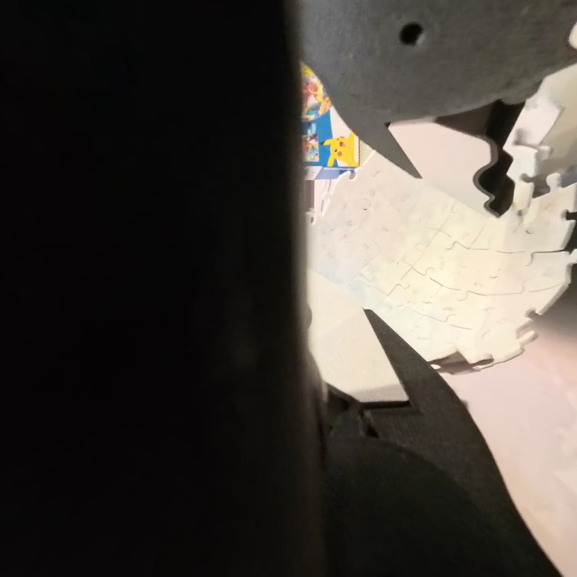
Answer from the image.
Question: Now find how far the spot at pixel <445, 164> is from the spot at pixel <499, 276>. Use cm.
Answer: Close to 8.5 cm.

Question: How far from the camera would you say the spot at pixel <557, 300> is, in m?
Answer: Looks like 0.115 m.

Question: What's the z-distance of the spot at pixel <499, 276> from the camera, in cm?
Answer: About 13.1 cm.

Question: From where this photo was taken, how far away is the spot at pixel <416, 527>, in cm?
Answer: Looks like 4.0 cm.

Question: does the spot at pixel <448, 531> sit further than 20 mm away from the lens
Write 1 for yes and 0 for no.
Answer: 1

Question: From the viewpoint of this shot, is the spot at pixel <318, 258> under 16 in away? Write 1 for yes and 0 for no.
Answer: 1

